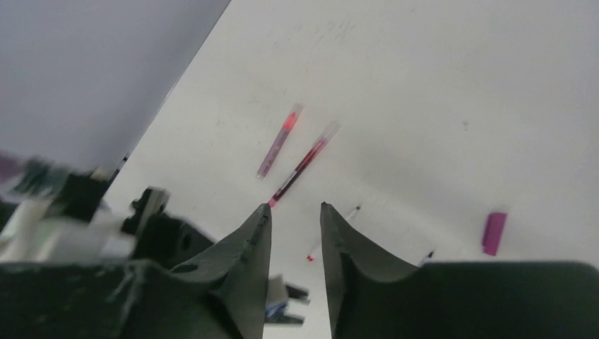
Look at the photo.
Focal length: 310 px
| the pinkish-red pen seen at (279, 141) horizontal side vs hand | left |
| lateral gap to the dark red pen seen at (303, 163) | right 0.5 cm |
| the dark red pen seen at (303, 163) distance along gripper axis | 18.2 cm |
